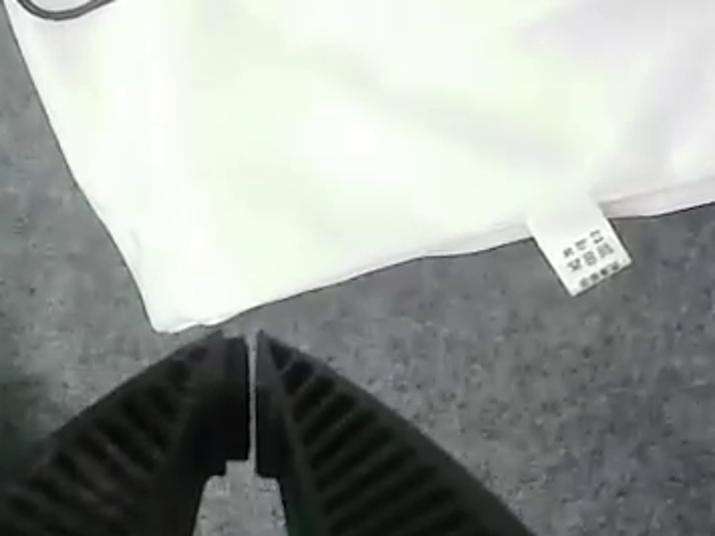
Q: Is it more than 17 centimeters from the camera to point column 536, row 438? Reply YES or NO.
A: YES
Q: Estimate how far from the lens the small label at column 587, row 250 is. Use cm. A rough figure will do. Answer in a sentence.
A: The small label at column 587, row 250 appears at a camera distance of 19 centimeters.
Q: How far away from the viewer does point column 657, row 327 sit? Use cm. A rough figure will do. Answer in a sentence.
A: From the viewpoint of this photo, point column 657, row 327 is 23 centimeters away.
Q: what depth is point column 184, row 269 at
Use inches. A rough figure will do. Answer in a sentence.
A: The depth of point column 184, row 269 is 8 inches.
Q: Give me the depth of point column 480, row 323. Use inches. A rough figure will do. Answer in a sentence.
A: Measured from the camera, point column 480, row 323 is 9 inches away.
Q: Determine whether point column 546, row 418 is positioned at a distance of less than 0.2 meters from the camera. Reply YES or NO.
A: NO
